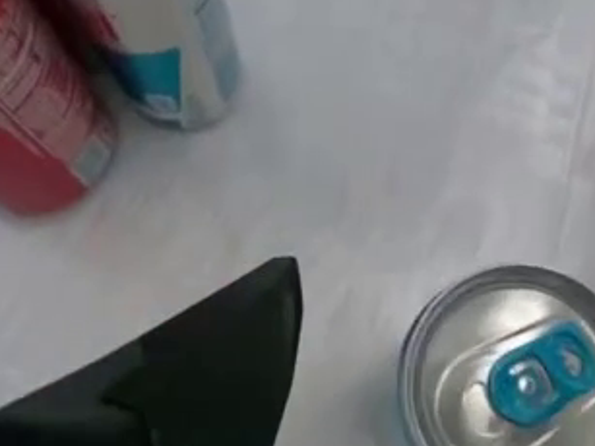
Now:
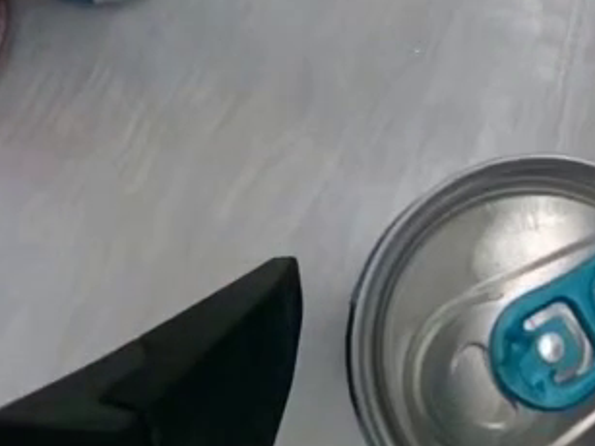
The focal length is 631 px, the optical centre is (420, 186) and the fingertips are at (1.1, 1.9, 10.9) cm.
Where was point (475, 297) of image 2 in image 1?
[478, 353]
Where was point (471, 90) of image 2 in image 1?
[481, 196]
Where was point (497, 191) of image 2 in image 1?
[493, 285]
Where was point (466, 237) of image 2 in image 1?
[472, 314]
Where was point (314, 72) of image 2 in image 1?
[351, 182]
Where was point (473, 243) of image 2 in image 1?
[477, 318]
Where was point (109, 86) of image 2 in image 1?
[188, 192]
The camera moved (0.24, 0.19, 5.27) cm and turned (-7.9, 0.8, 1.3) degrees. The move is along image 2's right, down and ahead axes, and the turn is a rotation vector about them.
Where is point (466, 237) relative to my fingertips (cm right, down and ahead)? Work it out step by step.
In image 1: (472, 314)
Lens distortion: small, but there's too little parallax to triangulate reliably
Depth ≈ 9.0 cm
Right of the camera = (x - centre x) · depth / focal length = (466 - 420) · 9.0 / 631 = 0.7 cm
Down from the camera = (y - centre y) · depth / focal length = (237 - 186) · 9.0 / 631 = 0.7 cm
From the fingertips = (right, down, depth) - fingertips = (0.7, 0.7, 9.0) - (1.1, 1.9, 10.9) = (-0.4, -1.2, -1.9) cm
Between the fingers? maybe
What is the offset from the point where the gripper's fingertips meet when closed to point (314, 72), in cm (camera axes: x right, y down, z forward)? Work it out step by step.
In image 1: (351, 182)
Lens distortion: small
Corrected for the turn = (351, 182) rotated by (7.9, -0.8, -1.3) degrees = (340, 96)
Shift in x = 340 - 314 = 26 px
Pixels from centre = 340 - 420 = -80 px
Depth = (focal length · move right - pixels from centre · move ahead) / shift = (631 · 0.24 - (-80) · 5.27) / 26 = (151.44 - (-421.6)) / 26 = 573.04 / 26 = 22.0 cm
Right of the camera = (x - centre x) · depth / focal length = (314 - 420) · 22.0 / 631 = -3.7 cm
Down from the camera = (y - centre y) · depth / focal length = (72 - 186) · 22.0 / 631 = -4.0 cm
From the fingertips = (right, down, depth) - fingertips = (-3.7, -4.0, 22.0) - (1.1, 1.9, 10.9) = (-4.8, -5.9, 11.1) cm
Between the fingers? no
